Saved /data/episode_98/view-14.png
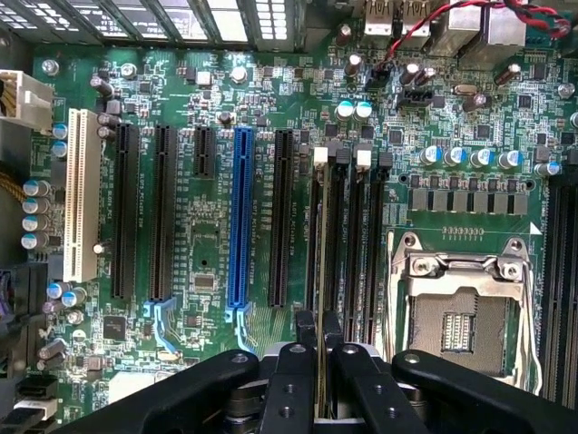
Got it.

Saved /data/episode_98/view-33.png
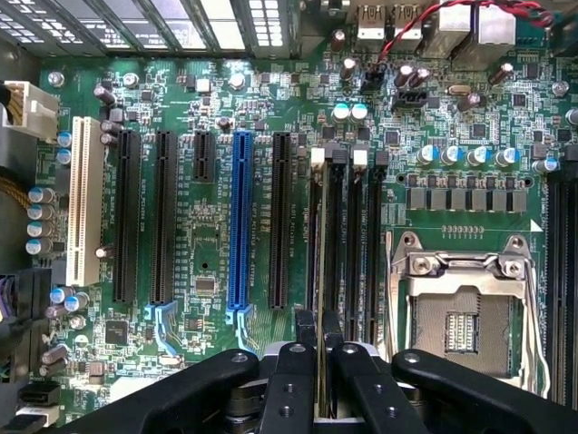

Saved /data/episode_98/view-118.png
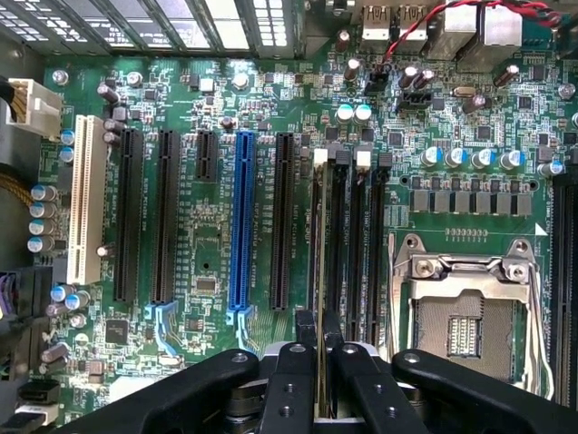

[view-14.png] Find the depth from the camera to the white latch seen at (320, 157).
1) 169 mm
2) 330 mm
1
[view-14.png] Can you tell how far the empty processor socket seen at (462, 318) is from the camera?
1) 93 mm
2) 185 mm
2
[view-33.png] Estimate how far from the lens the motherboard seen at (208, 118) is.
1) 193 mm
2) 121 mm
1
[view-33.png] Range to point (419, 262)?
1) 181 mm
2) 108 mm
1
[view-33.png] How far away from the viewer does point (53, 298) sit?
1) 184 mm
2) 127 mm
1
